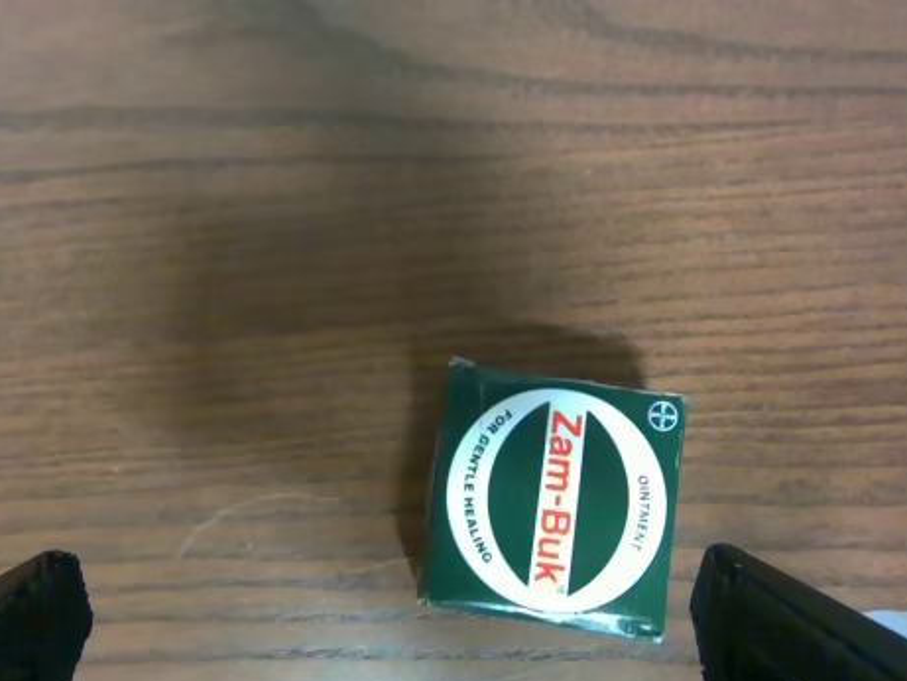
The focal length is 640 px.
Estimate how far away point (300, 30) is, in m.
0.216
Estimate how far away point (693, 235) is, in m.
0.200
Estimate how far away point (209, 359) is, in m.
0.200
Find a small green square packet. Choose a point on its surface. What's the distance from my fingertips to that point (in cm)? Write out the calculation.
Where the fingertips would meet: pixel (368, 582), depth ≈ 9.5 cm
Small green square packet: pixel (555, 481), depth ≈ 16.3 cm
Ahead = object depth - fingertip depth = 16.3 - 9.5 = 6.8 cm
Right of the fingertips ≈ 4.7 cm
Down from the fingertips ≈ -0.2 cm
Total distance = sqrt(ahead^2 + right^2 + down^2) = sqrt(6.8^2 + 4.7^2 + (-0.2)^2) = 8.3 cm
